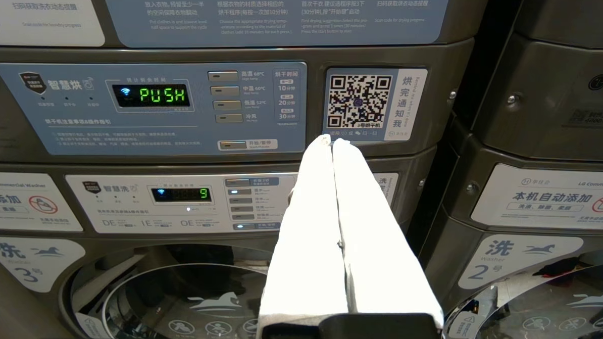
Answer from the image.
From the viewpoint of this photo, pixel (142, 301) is 610 mm away.
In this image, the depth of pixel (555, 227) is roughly 467 mm.
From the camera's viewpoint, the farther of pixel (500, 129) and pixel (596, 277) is pixel (596, 277).
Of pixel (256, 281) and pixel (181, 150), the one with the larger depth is pixel (256, 281).
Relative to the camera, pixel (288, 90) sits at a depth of 320 mm.
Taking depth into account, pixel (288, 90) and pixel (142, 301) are 513 mm apart.
